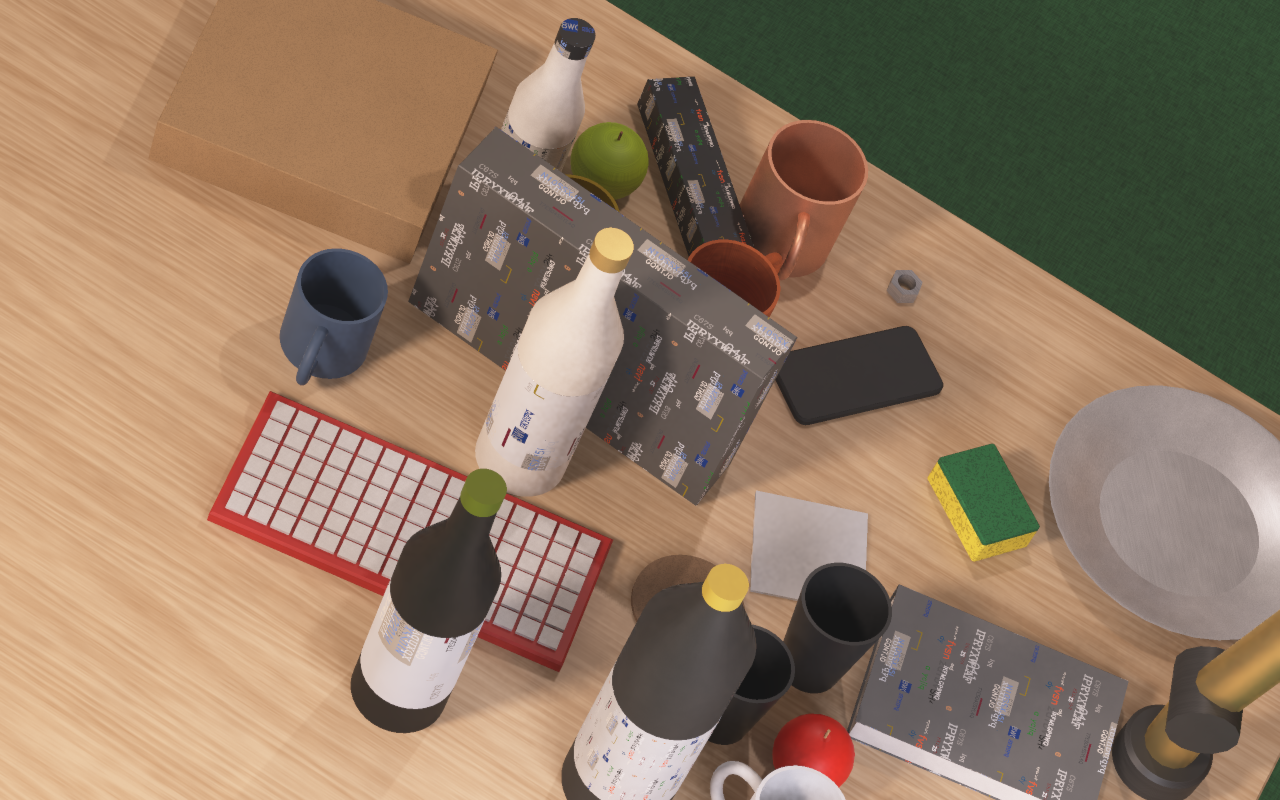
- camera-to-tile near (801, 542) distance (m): 2.90
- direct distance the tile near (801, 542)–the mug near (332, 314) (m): 0.43
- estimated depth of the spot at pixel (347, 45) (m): 2.99
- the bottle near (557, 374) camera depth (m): 2.71
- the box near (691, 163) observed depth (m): 3.04
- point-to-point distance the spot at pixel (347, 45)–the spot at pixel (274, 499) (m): 0.44
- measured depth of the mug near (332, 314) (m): 2.90
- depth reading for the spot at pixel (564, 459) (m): 2.83
